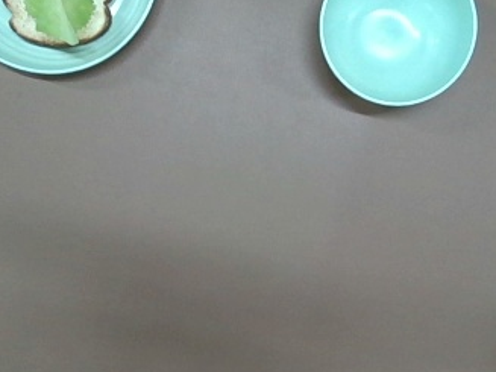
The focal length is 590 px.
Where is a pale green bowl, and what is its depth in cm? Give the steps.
Location: (399, 26)
Edge pixels: (319, 27), (478, 27)
Apparent size = 478 − 319 = 159 px
Physical size ≈ 13.6 cm
Distance = focal length × physical size / apparent size = 590 × 13.6 / 159 = 50.5 cm
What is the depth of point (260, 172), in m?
0.558
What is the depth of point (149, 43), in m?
0.546
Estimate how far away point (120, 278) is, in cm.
56.5
